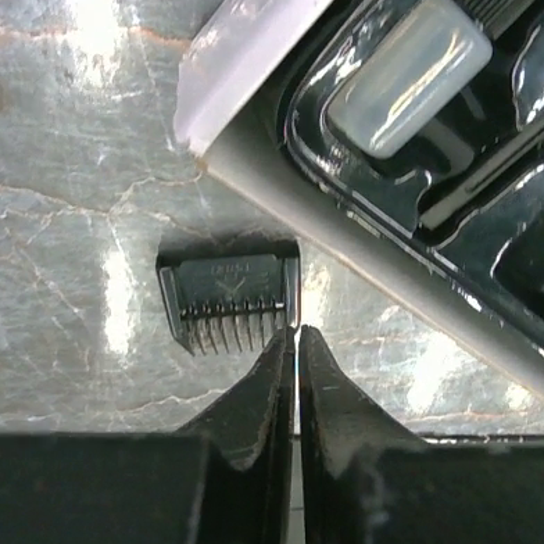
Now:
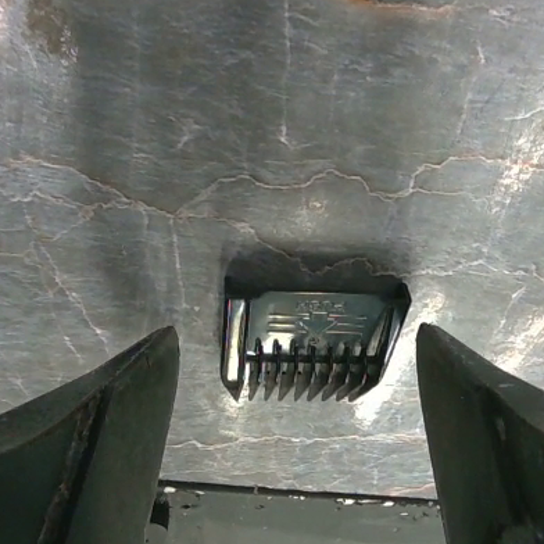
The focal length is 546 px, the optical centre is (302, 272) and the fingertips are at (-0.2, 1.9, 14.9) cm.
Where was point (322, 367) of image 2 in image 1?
[241, 317]
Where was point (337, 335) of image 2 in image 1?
[249, 289]
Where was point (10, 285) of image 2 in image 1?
[4, 281]
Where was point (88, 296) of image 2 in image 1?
[62, 283]
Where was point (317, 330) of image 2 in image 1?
[232, 287]
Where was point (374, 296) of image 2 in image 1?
[270, 256]
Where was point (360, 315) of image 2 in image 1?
[262, 272]
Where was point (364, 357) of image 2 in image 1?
[273, 306]
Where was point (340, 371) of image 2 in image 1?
[262, 319]
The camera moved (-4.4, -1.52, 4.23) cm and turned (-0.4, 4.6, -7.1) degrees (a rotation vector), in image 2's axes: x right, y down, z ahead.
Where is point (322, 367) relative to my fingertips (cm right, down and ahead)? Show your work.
In image 1: (241, 317)
Lens distortion: small
Without the rotation = (241, 317) rotated by (0.4, -4.6, 7.1) degrees = (191, 303)
Parallax in x = 191 - 322 = -131 px
Pixels from centre = 191 - 302 = -111 px
Depth = (focal length · move right - pixels from centre · move ahead) / parallax = (546 · (-4.4) - (-111) · 4.23) / (-131) = (-2402.4 - (-469.53)) / (-131) = -1932.87 / (-131) = 14.8 cm
Right of the camera = (x - centre x) · depth / focal length = (322 - 302) · 14.8 / 546 = 0.5 cm
Down from the camera = (y - centre y) · depth / focal length = (367 - 272) · 14.8 / 546 = 2.6 cm
Offset = (right, down, depth) - fingertips = (0.5, 2.6, 14.8) - (-0.2, 1.9, 14.9) = (0.7, 0.7, -0.1) cm
If I closed now, would that point be between the fingertips? yes
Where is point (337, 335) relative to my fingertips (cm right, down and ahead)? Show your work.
In image 1: (249, 289)
Lens distortion: small
Without the rotation = (249, 289) rotated by (0.4, -4.6, 7.1) degrees = (203, 276)
Parallax in x = 203 - 337 = -134 px
Pixels from centre = 203 - 302 = -99 px
Depth = (focal length · move right - pixels from centre · move ahead) / parallax = (546 · (-4.4) - (-99) · 4.23) / (-134) = (-2402.4 - (-418.77)) / (-134) = -1983.63 / (-134) = 14.8 cm
Right of the camera = (x - centre x) · depth / focal length = (337 - 302) · 14.8 / 546 = 0.9 cm
Down from the camera = (y - centre y) · depth / focal length = (335 - 272) · 14.8 / 546 = 1.7 cm
Offset = (right, down, depth) - fingertips = (0.9, 1.7, 14.8) - (-0.2, 1.9, 14.9) = (1.1, -0.2, -0.1) cm
If I closed now, would that point be between the fingertips? yes
